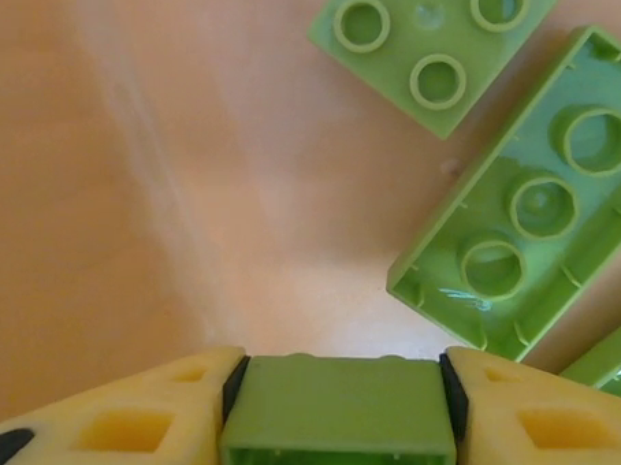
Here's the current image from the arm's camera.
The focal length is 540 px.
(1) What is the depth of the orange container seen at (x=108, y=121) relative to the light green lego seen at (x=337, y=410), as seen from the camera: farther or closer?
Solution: farther
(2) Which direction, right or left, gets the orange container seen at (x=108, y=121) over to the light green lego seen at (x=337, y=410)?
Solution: right
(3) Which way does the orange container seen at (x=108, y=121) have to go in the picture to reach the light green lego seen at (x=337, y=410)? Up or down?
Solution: down
